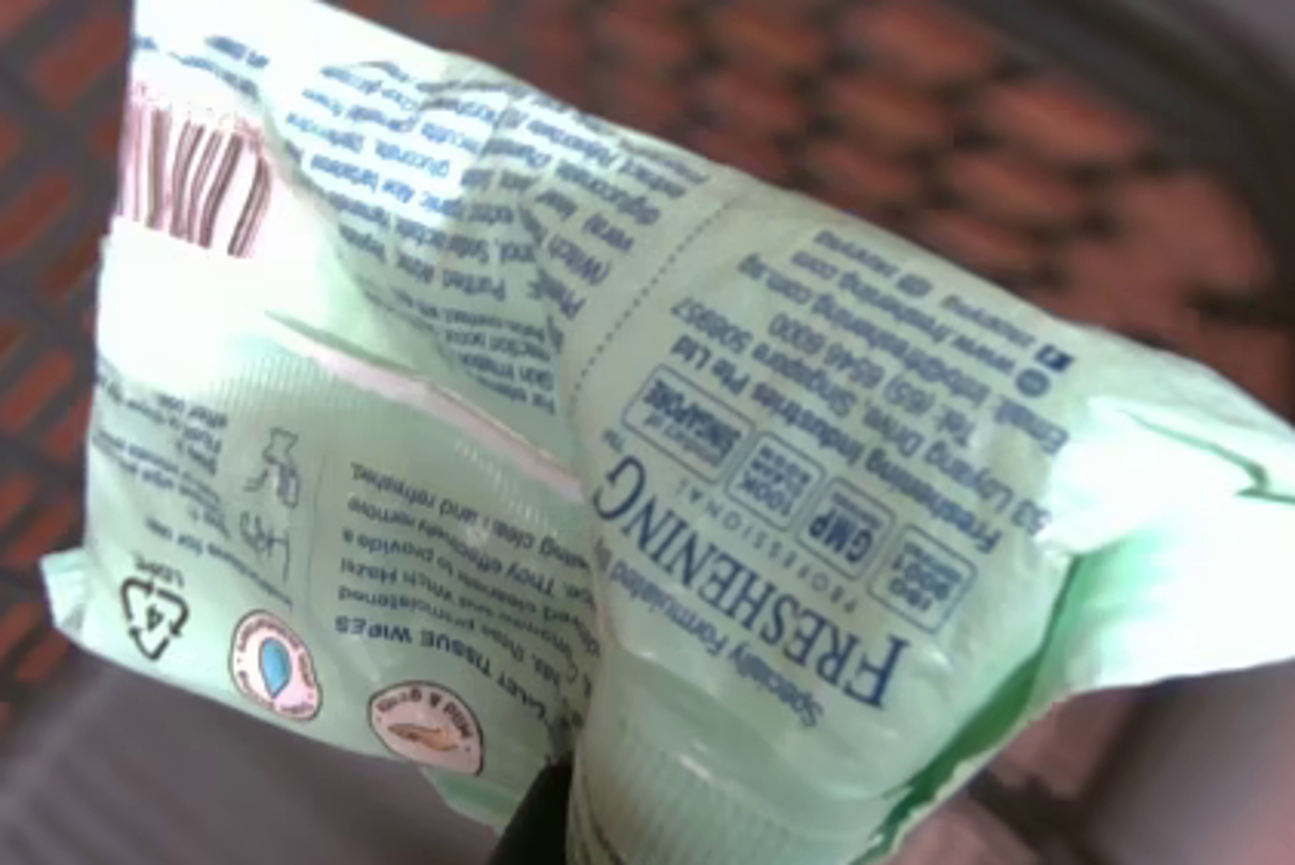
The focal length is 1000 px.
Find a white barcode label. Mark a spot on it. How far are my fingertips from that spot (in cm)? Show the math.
Where the fingertips would meet: pixel (652, 824), depth ≈ 9.5 cm
White barcode label: pixel (198, 177), depth ≈ 10.8 cm
Forward = object depth - fingertip depth = 10.8 - 9.5 = 1.3 cm
Right of the fingertips ≈ -5.0 cm
Down from the fingertips ≈ -6.6 cm
Distance = sqrt(forward^2 + right^2 + down^2) = sqrt(1.3^2 + (-5.0)^2 + (-6.6)^2) = 8.4 cm
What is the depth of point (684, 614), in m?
0.07
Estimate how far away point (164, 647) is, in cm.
12.5
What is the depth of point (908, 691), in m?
0.07
